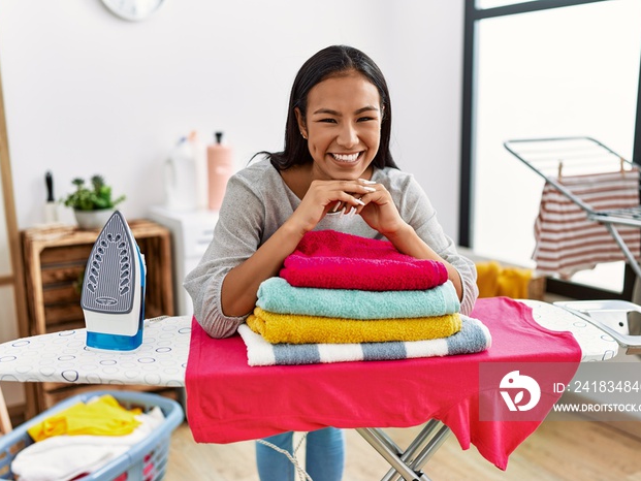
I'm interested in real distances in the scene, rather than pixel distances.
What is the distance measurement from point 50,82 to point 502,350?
2.10 m

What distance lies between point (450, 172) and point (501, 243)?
453 mm

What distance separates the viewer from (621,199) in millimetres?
2311

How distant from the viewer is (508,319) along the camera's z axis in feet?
3.92

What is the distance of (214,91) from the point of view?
110 inches

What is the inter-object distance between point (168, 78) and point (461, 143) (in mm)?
1499

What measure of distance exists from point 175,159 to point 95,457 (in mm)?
1270

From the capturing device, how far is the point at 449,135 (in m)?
3.30

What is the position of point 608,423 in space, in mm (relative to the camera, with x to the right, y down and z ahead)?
(1135, 722, 2528)

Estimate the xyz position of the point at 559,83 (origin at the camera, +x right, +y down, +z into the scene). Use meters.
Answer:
(1.04, -0.68, 2.77)

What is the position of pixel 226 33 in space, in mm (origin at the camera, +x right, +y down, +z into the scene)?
(-409, -901, 2778)

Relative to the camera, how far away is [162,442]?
6.72 feet

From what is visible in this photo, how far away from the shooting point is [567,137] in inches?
95.2

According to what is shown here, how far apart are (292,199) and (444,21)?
2281 mm

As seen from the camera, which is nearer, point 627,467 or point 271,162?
point 271,162

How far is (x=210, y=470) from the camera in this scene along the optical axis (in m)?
2.22

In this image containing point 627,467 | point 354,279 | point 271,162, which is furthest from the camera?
point 627,467

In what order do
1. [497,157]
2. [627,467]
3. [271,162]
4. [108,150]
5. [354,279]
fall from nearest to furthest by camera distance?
[354,279]
[271,162]
[627,467]
[108,150]
[497,157]

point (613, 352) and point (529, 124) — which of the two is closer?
point (613, 352)

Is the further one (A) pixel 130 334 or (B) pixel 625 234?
(B) pixel 625 234

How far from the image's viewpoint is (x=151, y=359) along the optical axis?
1.03 metres

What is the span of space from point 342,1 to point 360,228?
2.12 m

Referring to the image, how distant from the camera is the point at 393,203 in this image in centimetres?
121
